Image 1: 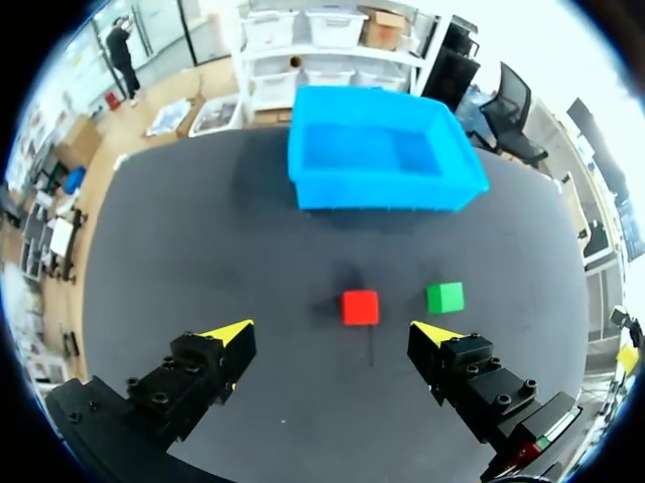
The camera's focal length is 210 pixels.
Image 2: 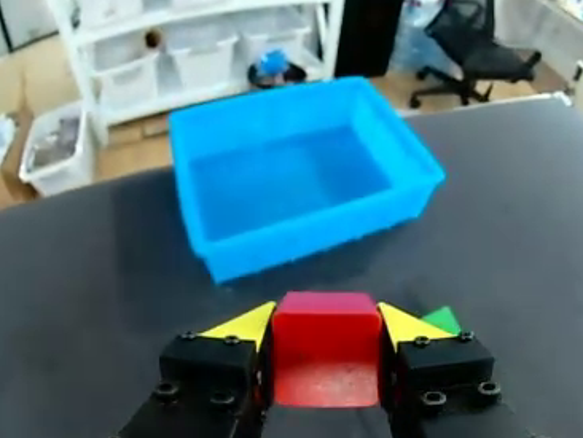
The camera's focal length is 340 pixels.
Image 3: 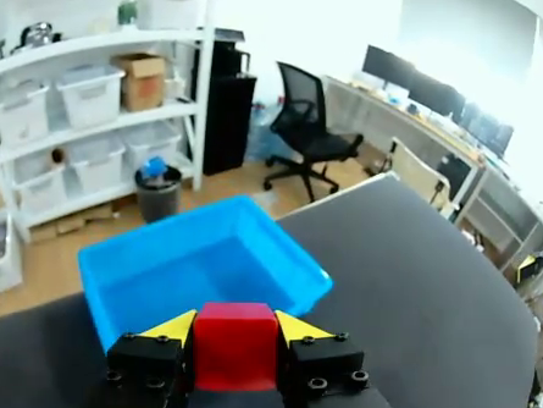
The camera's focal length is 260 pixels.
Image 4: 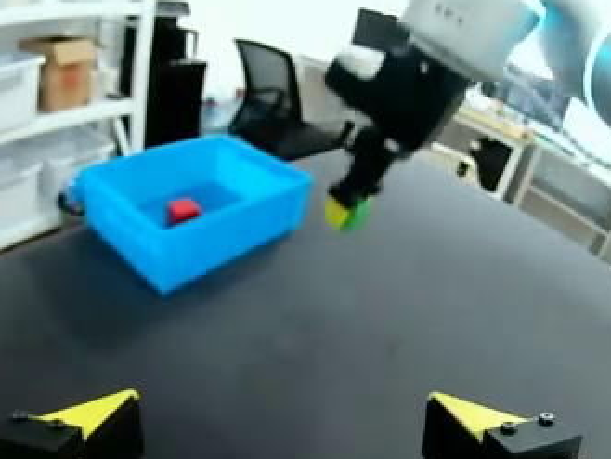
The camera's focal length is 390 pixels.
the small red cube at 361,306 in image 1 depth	186 mm
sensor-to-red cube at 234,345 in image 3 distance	90 mm
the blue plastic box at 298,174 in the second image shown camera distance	369 mm
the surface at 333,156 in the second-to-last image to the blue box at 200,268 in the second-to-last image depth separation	1162 mm
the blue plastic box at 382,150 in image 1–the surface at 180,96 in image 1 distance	1672 mm
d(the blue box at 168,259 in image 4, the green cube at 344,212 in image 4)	163 mm
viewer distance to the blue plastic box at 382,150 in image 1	283 mm
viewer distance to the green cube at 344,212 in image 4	347 mm
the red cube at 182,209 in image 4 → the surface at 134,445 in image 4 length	361 mm
